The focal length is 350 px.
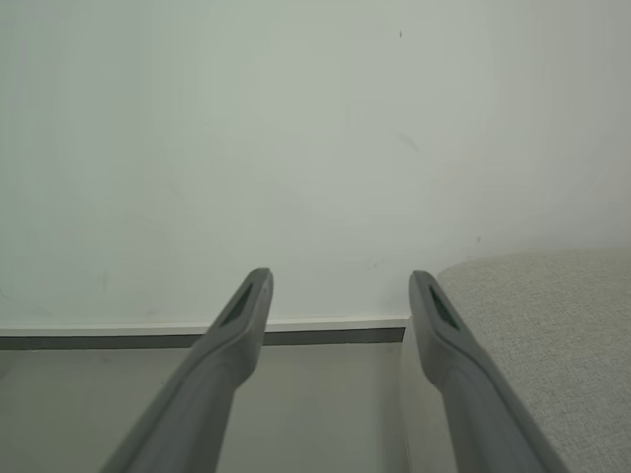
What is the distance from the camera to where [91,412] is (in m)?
0.650

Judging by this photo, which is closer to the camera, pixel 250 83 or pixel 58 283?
pixel 250 83

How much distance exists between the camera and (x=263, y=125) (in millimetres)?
557

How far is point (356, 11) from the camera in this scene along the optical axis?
0.475m

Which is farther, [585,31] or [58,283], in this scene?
[58,283]

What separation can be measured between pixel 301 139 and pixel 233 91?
12.5cm

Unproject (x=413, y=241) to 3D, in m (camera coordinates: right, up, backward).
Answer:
(0.182, -0.010, -0.633)

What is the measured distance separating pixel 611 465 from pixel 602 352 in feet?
0.288

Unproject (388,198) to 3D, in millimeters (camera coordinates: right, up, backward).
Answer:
(126, 66, -598)

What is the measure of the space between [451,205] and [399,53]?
0.265 meters

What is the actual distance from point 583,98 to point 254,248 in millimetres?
605

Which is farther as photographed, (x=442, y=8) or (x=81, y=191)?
(x=81, y=191)

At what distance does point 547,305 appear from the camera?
29.7cm

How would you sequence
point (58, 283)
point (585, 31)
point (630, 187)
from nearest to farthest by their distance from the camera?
point (585, 31) < point (630, 187) < point (58, 283)

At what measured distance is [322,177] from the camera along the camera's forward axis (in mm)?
589

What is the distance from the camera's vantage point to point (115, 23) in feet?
1.664

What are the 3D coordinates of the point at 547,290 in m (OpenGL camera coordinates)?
(0.221, -0.053, -0.315)

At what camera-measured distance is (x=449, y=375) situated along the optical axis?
0.073 metres

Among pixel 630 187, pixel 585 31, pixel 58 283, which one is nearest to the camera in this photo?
pixel 585 31

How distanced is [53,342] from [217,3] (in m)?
0.769

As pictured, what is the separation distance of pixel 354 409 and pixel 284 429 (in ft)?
0.391

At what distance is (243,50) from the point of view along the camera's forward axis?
51.1 centimetres

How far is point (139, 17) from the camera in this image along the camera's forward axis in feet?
1.647
